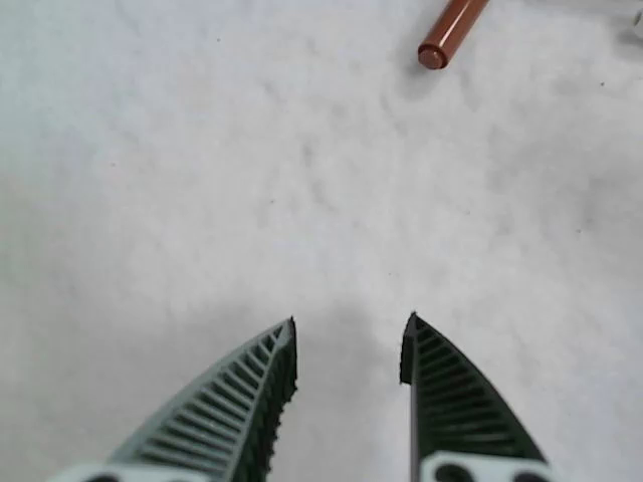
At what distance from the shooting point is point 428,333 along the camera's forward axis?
0.372 ft

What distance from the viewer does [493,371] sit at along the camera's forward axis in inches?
5.48

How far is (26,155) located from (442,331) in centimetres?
15.8

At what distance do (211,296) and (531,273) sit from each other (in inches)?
4.09

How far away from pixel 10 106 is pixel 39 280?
0.07 m

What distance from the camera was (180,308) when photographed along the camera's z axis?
14.9 centimetres

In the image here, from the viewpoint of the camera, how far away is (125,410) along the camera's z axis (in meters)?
0.14

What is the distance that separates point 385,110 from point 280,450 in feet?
0.38

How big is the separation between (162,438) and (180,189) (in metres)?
0.10

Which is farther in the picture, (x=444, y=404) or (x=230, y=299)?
(x=230, y=299)

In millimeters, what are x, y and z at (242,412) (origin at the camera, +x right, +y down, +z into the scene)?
(-16, 34, 91)

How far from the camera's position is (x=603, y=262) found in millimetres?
145

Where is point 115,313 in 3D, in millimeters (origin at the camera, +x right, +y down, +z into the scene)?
(-69, 24, 150)

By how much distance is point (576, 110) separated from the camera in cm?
15.7

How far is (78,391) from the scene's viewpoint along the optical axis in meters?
0.14

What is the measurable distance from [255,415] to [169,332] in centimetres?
6.8

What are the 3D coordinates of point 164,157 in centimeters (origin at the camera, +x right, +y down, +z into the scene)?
(-5.7, -3.0, 16.1)

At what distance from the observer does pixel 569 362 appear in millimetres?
139

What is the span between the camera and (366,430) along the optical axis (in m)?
0.14

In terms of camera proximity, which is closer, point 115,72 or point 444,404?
point 444,404

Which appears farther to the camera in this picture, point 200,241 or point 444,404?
point 200,241
